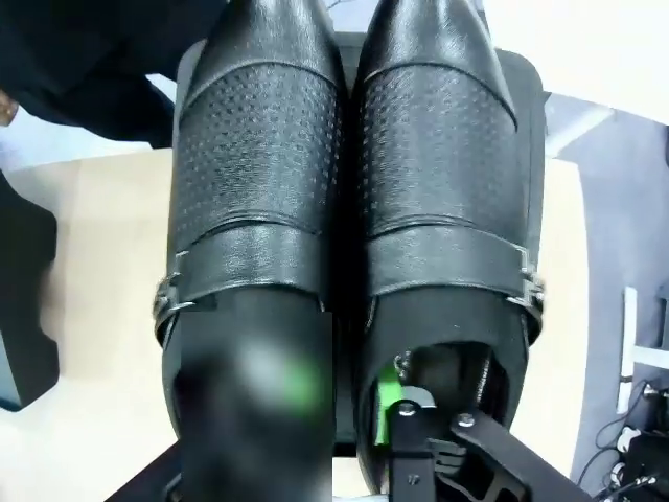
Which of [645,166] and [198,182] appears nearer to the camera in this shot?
[198,182]

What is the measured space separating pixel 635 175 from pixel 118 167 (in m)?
1.584

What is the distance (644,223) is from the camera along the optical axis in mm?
1085

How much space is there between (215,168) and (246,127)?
0.059 feet

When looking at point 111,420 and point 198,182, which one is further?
point 111,420

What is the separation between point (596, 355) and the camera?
1.055m

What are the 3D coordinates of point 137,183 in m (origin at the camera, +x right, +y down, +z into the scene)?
(-0.176, -0.067, 0.300)

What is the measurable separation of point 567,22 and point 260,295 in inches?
18.24

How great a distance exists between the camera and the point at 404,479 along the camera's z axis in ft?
0.264

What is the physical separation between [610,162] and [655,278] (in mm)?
478

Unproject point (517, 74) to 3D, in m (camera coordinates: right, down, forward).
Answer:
(0.107, -0.108, 0.185)

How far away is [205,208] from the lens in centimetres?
11.9

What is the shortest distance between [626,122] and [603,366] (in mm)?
947

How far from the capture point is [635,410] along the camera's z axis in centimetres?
103.0

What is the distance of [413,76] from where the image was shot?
13.6 cm

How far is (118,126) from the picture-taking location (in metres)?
0.586

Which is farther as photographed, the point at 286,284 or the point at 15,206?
the point at 15,206

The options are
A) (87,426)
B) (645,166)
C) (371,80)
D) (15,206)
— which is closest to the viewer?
(371,80)

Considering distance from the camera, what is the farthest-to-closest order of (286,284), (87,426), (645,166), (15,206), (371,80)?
(645,166) → (87,426) → (15,206) → (371,80) → (286,284)

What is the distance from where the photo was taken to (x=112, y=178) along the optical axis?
0.989 ft

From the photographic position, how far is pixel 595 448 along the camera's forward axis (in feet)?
3.391

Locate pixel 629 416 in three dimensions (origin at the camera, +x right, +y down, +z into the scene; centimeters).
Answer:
(111.9, 60.1, 103.1)

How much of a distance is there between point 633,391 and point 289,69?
5.129 ft
